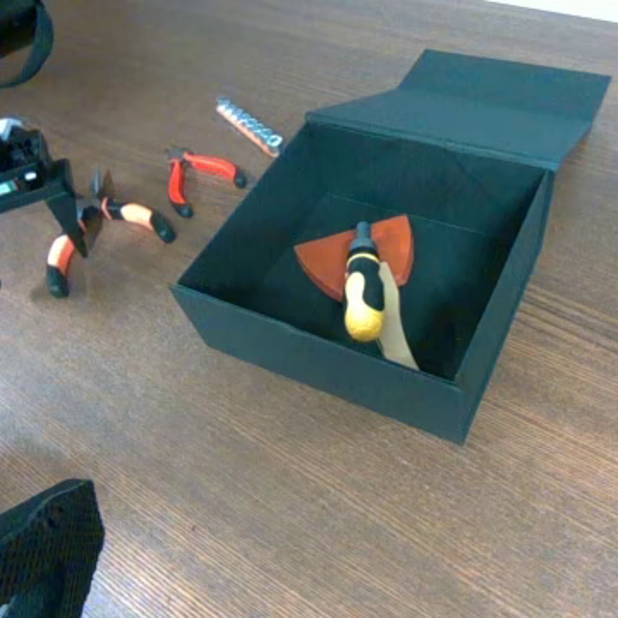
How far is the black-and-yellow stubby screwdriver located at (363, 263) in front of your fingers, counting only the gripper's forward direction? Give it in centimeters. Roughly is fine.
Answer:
~30 centimeters.
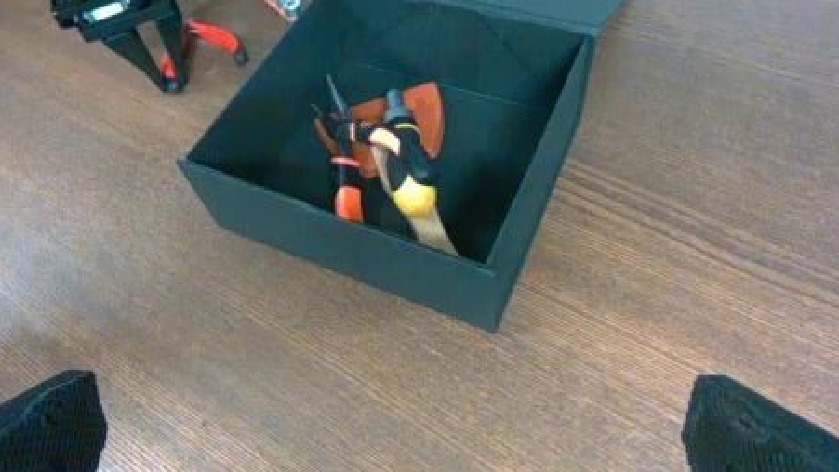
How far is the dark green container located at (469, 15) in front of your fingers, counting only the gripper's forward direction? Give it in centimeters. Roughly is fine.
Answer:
~35 centimeters.
